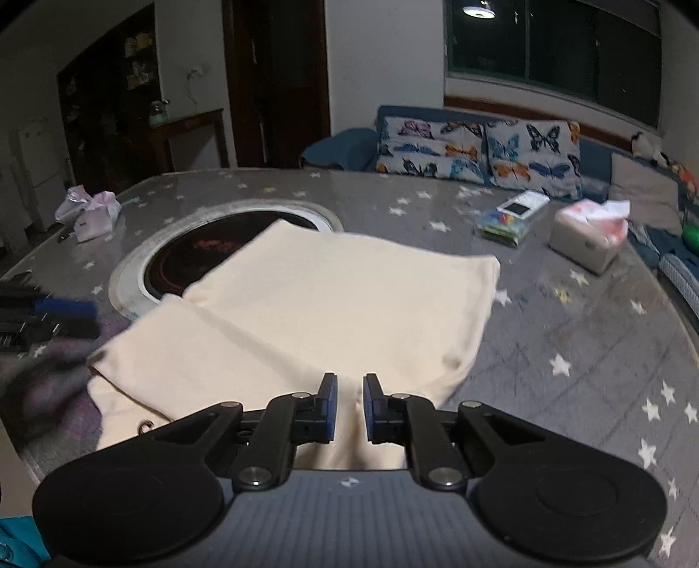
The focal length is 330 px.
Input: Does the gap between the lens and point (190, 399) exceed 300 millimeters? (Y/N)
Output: N
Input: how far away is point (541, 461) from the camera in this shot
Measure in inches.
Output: 2.1 inches
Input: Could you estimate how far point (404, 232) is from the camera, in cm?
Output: 40.4 centimeters
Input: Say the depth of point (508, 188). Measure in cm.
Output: 159.2 centimeters
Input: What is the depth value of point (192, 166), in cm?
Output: 256.8 centimeters
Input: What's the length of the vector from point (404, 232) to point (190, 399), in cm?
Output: 31.6 centimeters
